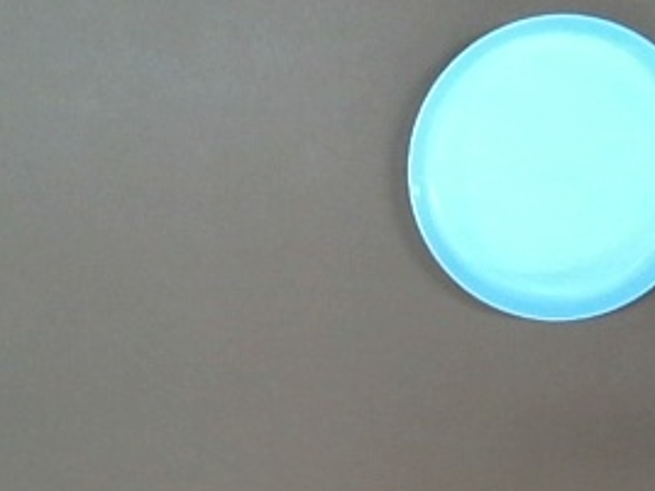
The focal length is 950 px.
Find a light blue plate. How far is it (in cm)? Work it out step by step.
Position in the image: (563, 135)
Edges: (559, 15), (559, 318)
Apparent span = 318 - 15 = 303 px
Physical span ≈ 18.3 cm
Distance = focal length × physical span / apparent span = 950 × 18.3 / 303 = 57.4 cm
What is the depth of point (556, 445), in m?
0.630
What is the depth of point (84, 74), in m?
0.594
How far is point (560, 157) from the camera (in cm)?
58.8
